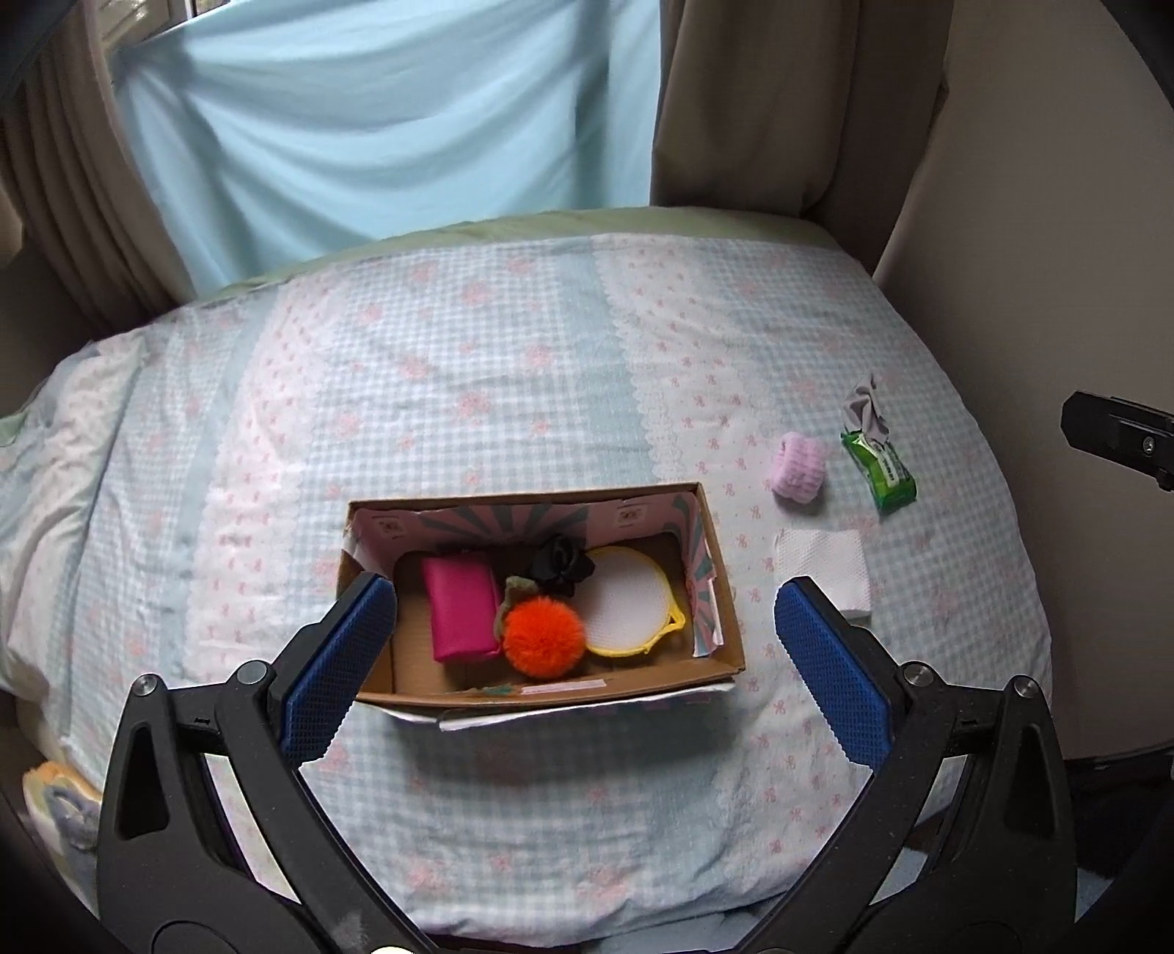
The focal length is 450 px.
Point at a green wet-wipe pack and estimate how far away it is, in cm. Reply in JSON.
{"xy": [894, 488], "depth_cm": 45.4}
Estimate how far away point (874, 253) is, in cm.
84.7
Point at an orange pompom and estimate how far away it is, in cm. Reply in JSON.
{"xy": [544, 641], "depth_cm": 34.8}
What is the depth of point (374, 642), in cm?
9.7
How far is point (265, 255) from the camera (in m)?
0.903
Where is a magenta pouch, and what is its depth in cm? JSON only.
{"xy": [462, 588], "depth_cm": 38.4}
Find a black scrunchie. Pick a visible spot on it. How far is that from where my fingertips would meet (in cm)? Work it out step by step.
Where the fingertips would meet: pixel (587, 566), depth ≈ 13.1 cm
Black scrunchie: pixel (560, 564), depth ≈ 38.1 cm
Ahead = object depth − fingertip depth = 38.1 − 13.1 = 25.0 cm
Right of the fingertips ≈ -2.4 cm
Down from the fingertips ≈ 6.5 cm
Distance = √(ahead² + right² + down²) = √(25.0² + (-2.4)² + 6.5²) = 25.9 cm
